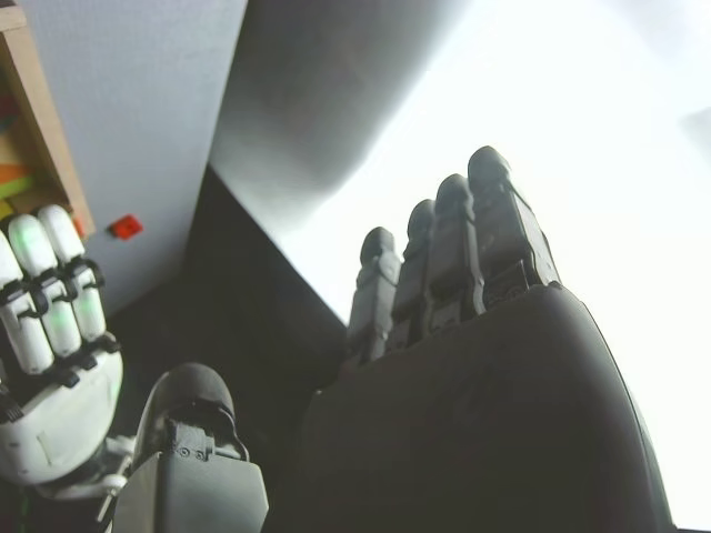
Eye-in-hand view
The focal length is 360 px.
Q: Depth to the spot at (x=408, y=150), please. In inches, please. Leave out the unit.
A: 17.7
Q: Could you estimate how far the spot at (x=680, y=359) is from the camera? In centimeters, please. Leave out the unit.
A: 46.4
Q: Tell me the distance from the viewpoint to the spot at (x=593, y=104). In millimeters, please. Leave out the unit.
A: 329
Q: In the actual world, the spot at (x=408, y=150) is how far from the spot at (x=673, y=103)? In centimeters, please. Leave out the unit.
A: 25.8
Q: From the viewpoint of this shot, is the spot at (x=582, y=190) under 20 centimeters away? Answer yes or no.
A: No.
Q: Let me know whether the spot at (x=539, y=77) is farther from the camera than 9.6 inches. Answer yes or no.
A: Yes.
